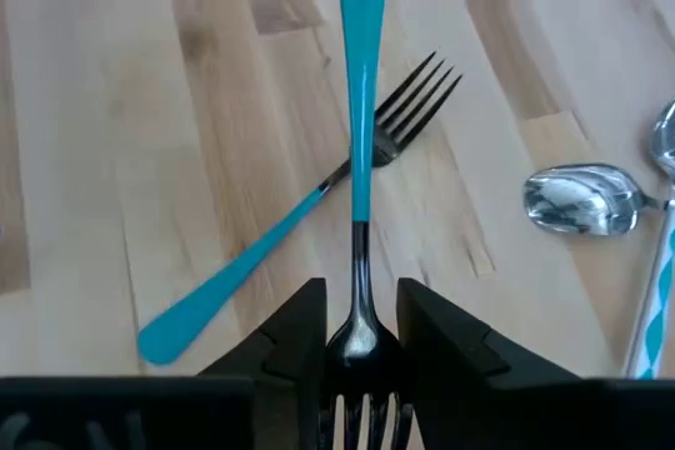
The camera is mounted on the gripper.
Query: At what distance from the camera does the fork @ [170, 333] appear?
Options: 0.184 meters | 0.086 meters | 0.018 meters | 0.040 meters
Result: 0.184 meters
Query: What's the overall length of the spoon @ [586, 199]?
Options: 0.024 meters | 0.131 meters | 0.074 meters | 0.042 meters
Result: 0.074 meters
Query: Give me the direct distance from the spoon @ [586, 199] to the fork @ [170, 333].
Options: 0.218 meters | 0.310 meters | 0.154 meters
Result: 0.218 meters
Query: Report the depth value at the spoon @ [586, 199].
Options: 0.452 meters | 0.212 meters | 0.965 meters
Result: 0.212 meters
